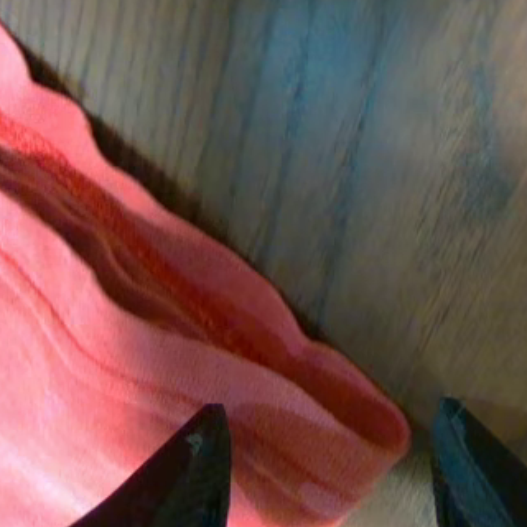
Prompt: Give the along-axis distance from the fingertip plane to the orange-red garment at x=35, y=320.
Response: 2.3 centimeters ahead.

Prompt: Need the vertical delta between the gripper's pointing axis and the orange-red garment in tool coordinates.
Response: Shift 1.1 centimeters up to line up.

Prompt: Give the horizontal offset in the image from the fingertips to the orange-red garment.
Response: 6.2 centimeters left, more or less.

